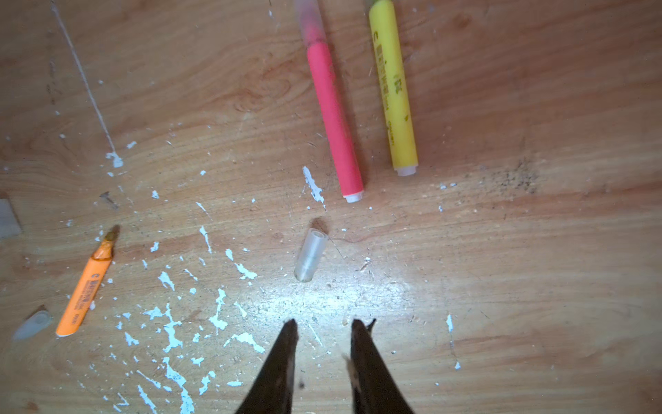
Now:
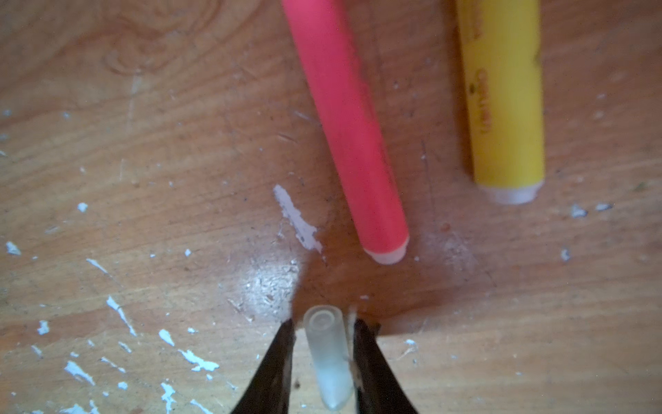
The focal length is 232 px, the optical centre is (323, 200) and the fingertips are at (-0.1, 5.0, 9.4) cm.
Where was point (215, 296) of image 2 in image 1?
[263, 227]
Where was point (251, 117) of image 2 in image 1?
[296, 134]
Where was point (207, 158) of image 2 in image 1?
[272, 151]
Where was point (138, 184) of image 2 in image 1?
[235, 162]
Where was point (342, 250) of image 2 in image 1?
[333, 202]
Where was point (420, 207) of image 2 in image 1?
[371, 181]
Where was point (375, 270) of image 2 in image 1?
[349, 214]
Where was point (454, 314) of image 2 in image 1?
[390, 241]
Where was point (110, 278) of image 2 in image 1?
[206, 215]
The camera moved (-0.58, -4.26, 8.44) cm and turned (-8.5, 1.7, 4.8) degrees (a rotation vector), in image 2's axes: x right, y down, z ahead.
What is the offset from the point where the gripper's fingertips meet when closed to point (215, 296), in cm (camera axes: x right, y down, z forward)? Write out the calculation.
Match in image 1: (263, 227)
Lens distortion: small
Corrected for the turn = (263, 227) rotated by (8.5, -1.7, -4.8) degrees = (257, 198)
Parallax in y = 198 − 296 = -98 px
Pixels from centre = 198 − 200 = -2 px
Depth = (focal length × move down − pixels from centre × move ahead) ÷ parallax = (232 × (-4.26) − (-2) × 8.44) ÷ (-98) = (-988.32 − (-16.88)) ÷ (-98) = -971.44 ÷ (-98) = 9.9 cm
Right of the camera ≈ -4.6 cm
Down from the camera ≈ 3.8 cm
From the fingertips = (right, down, depth) − fingertips = (-4.6, 3.8, 9.9) − (-0.1, 5.0, 9.4) = (-4.5, -1.2, 0.5) cm
Is that point where the fingertips would close? maybe
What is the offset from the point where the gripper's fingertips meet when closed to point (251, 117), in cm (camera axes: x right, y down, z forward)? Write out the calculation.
Match in image 1: (296, 134)
Lens distortion: small
Corrected for the turn = (296, 134) rotated by (8.5, -1.7, -4.8) degrees = (280, 98)
Parallax in x = 280 − 251 = 29 px
Pixels from centre = 280 − 323 = -43 px
Depth = (focal length × move right − pixels from centre × move ahead) ÷ parallax = (232 × (-0.58) − (-43) × 8.44) ÷ 29 = (-134.56 − (-362.92)) ÷ 29 = 228.36 ÷ 29 = 7.9 cm
Right of the camera ≈ -2.5 cm
Down from the camera ≈ -2.6 cm
From the fingertips = (right, down, depth) − fingertips = (-2.5, -2.6, 7.9) − (-0.1, 5.0, 9.4) = (-2.4, -7.6, -1.5) cm
Is that point where the fingertips would close? no
